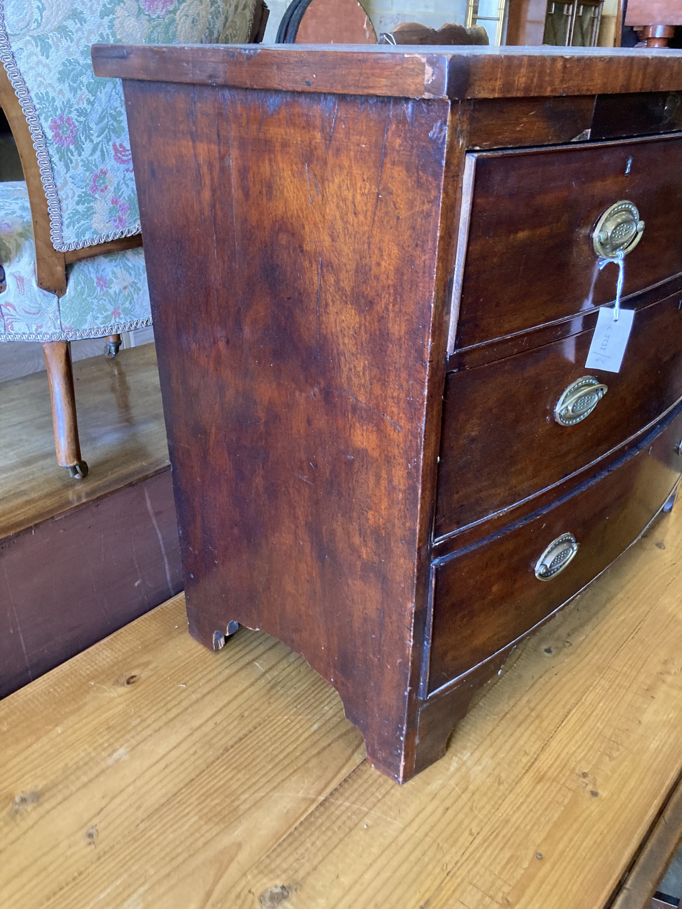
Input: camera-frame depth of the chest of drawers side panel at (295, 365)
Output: 40.6 inches
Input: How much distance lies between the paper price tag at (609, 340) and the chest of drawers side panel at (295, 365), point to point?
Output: 12.5 inches
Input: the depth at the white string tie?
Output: 40.3 inches
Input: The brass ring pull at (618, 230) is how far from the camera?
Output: 38.6 inches
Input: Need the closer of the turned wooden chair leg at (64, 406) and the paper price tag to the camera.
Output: The paper price tag
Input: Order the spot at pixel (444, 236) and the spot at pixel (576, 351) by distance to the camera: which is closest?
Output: The spot at pixel (444, 236)
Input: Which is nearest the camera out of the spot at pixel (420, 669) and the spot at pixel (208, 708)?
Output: The spot at pixel (420, 669)
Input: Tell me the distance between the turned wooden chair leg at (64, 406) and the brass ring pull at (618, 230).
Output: 31.5 inches
